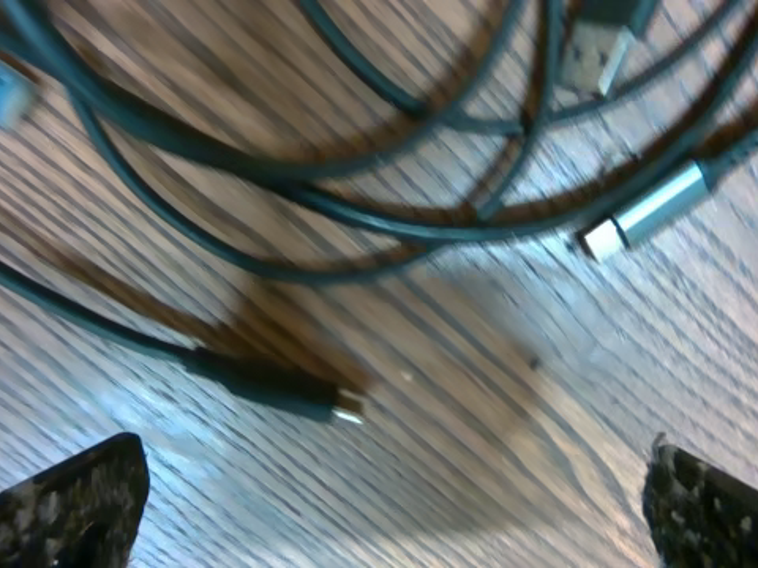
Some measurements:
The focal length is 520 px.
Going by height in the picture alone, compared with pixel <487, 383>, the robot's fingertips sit lower.
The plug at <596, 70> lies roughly 91mm from the fingertips.
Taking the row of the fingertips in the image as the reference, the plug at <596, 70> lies above it.
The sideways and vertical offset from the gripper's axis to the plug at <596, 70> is 42mm to the right and 66mm up.
